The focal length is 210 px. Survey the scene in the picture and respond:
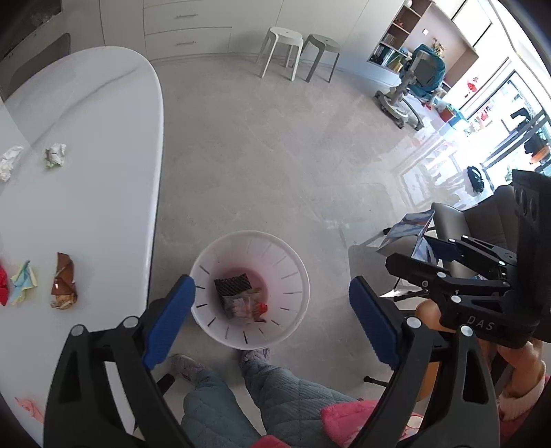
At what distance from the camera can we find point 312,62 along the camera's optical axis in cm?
173.5

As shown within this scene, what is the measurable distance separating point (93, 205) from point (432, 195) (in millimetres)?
2199

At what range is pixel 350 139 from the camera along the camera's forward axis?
1443 millimetres

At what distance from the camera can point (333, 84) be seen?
5.630 ft

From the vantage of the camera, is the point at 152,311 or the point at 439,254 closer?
the point at 152,311

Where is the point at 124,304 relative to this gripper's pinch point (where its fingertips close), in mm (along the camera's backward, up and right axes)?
(-34, -44, -147)

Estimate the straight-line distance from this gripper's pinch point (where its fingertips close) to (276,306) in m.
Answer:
0.469

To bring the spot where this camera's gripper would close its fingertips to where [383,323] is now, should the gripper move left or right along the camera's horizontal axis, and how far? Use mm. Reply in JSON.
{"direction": "right", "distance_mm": 48}

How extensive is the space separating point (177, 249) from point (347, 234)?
89.2cm

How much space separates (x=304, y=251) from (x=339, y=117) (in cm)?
117.7

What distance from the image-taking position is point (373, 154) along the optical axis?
1.462 meters

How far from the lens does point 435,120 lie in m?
2.380

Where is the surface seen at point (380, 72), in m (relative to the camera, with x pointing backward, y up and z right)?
(-1.937, 1.946, 1.377)

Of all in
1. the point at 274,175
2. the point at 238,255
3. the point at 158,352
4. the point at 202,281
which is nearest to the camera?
the point at 158,352

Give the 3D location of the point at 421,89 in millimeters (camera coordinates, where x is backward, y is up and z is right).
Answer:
(-1353, 1306, 1438)

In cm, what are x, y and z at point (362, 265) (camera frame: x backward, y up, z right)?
(-110.6, -22.6, 50.5)

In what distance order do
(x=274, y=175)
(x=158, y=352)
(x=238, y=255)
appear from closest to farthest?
(x=158, y=352)
(x=238, y=255)
(x=274, y=175)

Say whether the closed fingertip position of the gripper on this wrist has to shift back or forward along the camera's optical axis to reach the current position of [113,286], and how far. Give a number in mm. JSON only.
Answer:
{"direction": "forward", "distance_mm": 37}

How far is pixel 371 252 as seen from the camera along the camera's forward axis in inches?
45.22

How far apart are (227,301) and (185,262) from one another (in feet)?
1.333

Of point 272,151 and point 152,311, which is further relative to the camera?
point 272,151

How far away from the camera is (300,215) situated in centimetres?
110.9

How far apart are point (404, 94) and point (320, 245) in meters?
1.868

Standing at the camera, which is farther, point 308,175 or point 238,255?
point 308,175

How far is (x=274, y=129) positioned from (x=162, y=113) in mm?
1138

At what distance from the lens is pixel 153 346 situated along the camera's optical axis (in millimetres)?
66

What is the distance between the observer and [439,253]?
153 millimetres
